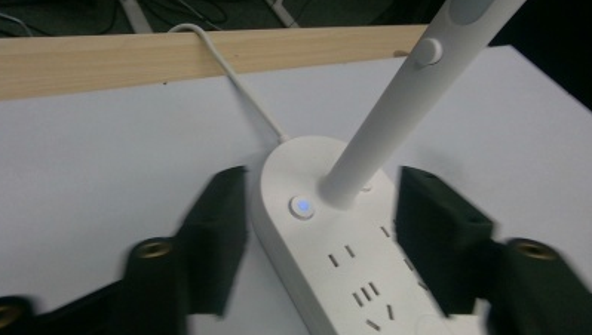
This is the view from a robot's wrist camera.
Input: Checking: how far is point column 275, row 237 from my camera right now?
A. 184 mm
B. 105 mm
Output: A. 184 mm
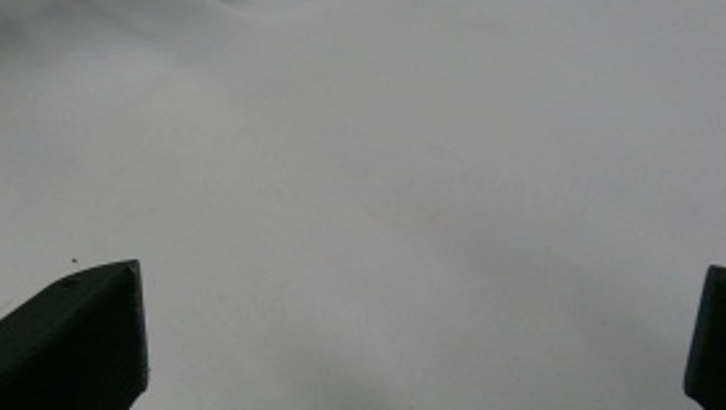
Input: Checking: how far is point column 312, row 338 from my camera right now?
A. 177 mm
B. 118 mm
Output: A. 177 mm
